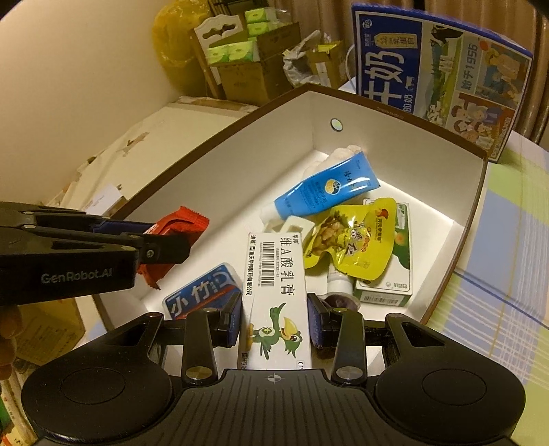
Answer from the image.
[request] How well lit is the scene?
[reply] It is brightly and fairly evenly lit, so the items are easy to see.
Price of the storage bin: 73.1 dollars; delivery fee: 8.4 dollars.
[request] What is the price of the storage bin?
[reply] 73.1 dollars
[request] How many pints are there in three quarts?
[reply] There are six pints in three quarts.
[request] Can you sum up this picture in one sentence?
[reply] A black gripper holds a white package with a barcode and a cartoon on it above an open white box containing assorted small packages and tubes.
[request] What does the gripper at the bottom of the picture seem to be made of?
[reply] Black plastic
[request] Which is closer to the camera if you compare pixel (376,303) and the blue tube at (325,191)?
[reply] pixel (376,303)
